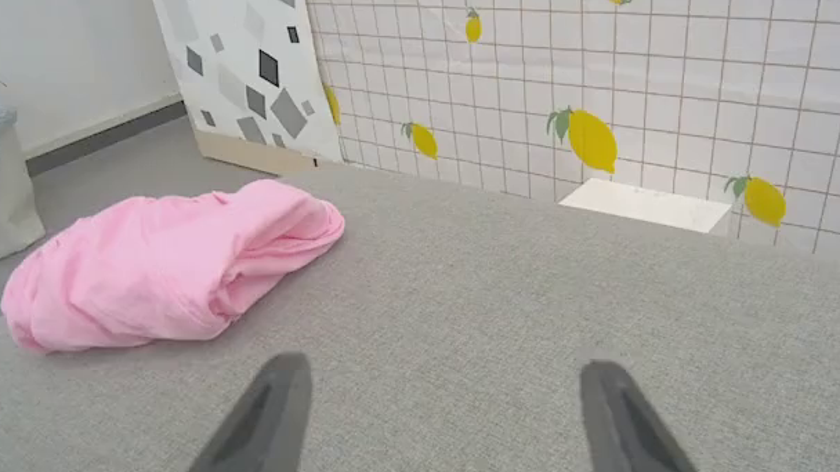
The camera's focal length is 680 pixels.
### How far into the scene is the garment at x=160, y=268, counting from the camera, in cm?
Roughly 38.4 centimeters.

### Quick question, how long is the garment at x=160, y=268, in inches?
It's 8.1 inches long.

